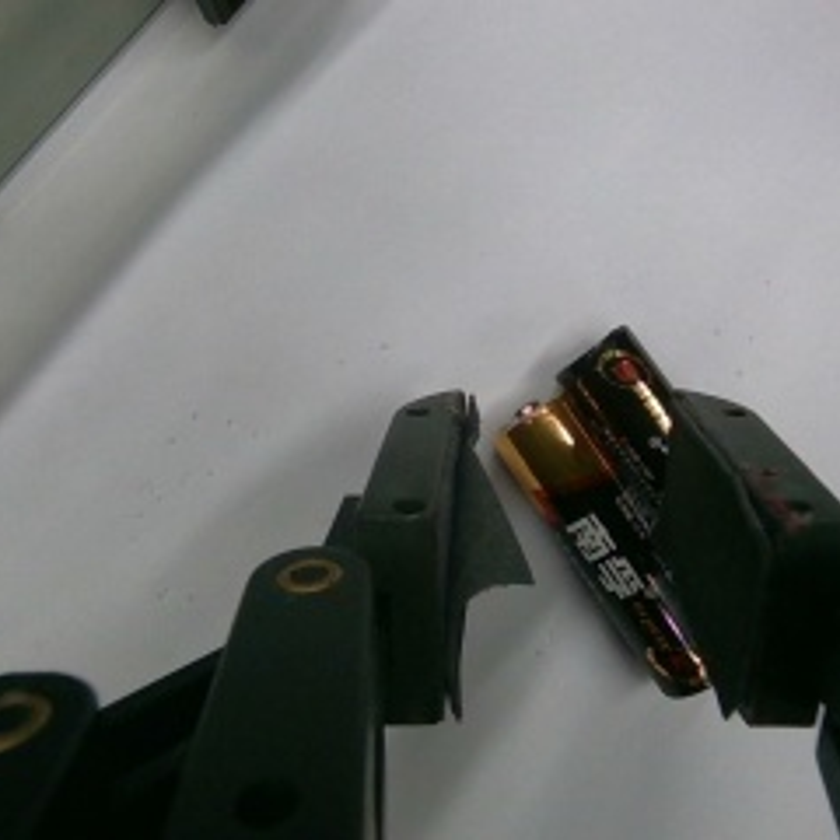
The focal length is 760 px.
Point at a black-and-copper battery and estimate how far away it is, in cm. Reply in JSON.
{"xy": [551, 456], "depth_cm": 11.4}
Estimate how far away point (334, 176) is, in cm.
12.3
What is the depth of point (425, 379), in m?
0.12
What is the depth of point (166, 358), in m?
0.12
